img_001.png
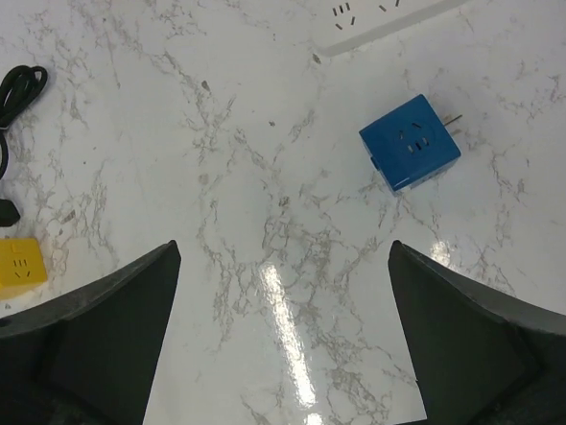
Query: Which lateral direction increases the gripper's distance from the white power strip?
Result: left
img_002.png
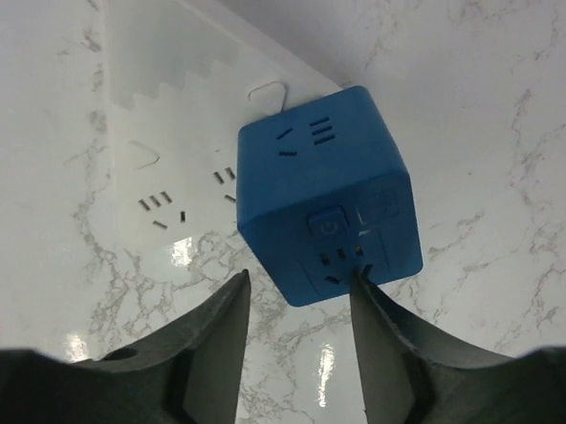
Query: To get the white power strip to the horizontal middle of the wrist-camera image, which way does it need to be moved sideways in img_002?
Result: right
